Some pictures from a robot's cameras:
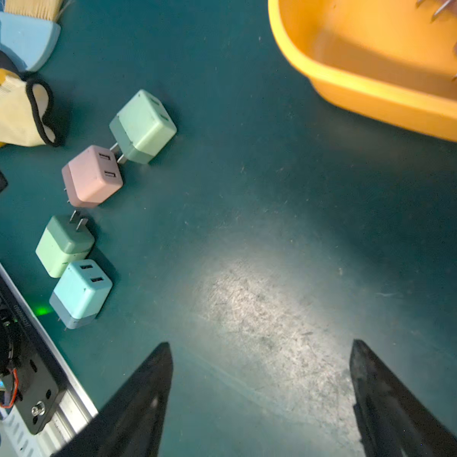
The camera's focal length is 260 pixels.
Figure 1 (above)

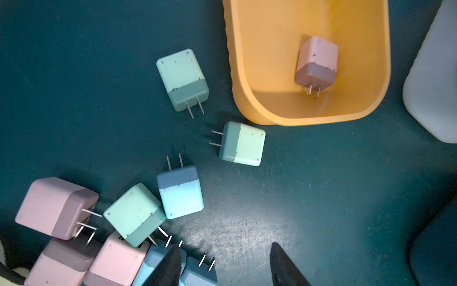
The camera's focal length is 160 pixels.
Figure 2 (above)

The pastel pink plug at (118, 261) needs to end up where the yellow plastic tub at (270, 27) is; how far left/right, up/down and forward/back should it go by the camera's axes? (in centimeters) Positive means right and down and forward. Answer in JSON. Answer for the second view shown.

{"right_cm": 16.3, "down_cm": -24.8, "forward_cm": 4.4}

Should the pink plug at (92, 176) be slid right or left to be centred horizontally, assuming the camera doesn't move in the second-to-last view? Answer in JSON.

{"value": "right"}

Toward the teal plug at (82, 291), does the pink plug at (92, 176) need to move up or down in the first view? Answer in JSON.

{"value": "down"}

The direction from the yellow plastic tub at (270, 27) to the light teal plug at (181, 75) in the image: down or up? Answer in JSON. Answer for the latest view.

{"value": "down"}

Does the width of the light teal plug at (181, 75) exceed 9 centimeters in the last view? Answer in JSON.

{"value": false}

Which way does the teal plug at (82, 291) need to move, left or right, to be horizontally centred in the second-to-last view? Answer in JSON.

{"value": "right"}

